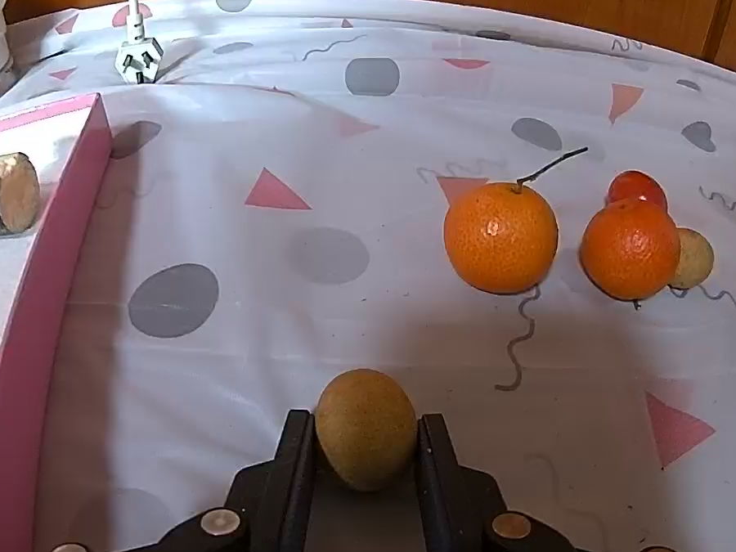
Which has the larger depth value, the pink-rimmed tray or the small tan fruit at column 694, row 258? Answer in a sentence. Between the small tan fruit at column 694, row 258 and the pink-rimmed tray, the one that lies farther from the camera is the small tan fruit.
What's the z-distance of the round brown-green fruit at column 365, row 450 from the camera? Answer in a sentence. Looking through the camera, the round brown-green fruit at column 365, row 450 is about 4.1in away.
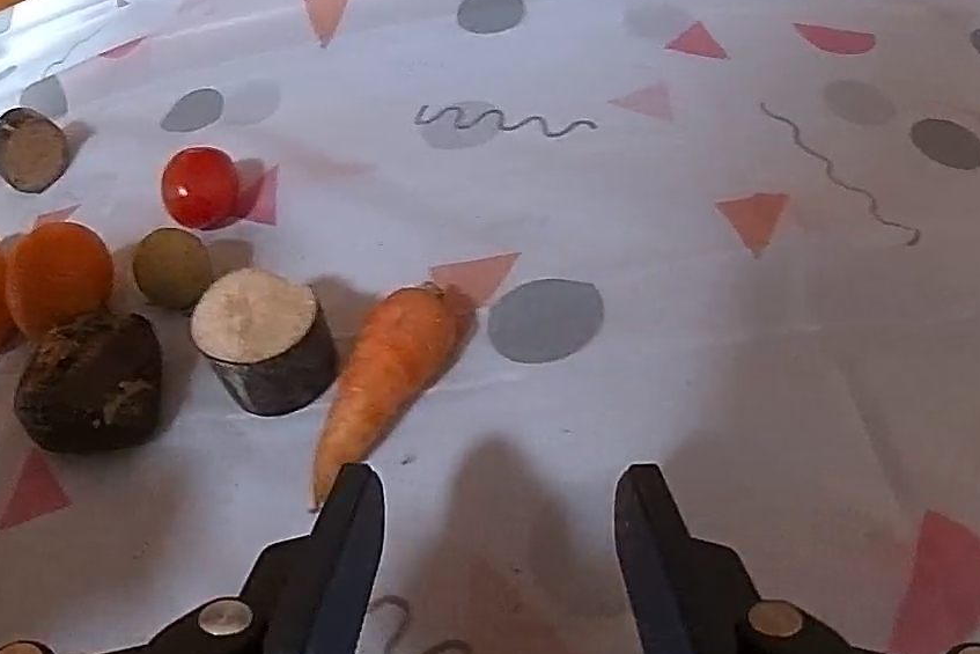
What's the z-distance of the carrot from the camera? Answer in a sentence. Looking through the camera, the carrot is about 6.4in away.
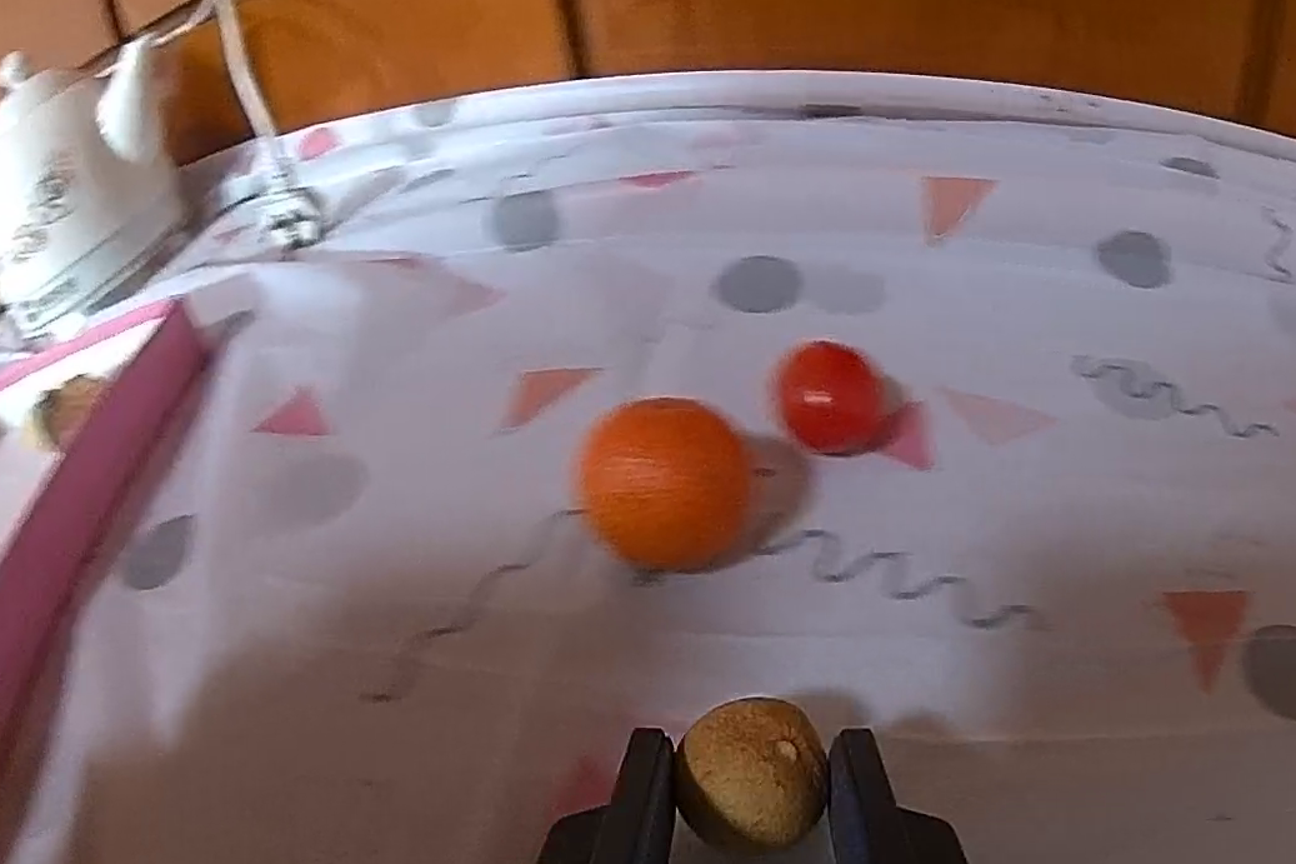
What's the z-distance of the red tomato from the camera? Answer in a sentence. Looking through the camera, the red tomato is about 7.3in away.
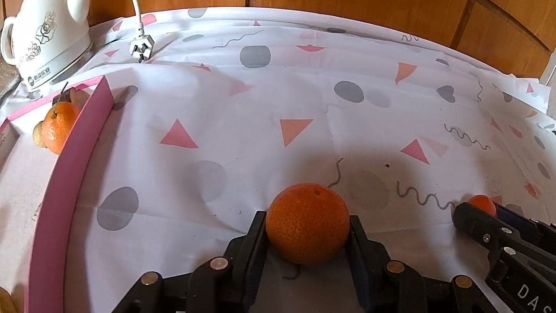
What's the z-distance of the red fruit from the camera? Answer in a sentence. Looking through the camera, the red fruit is about 5.0in away.
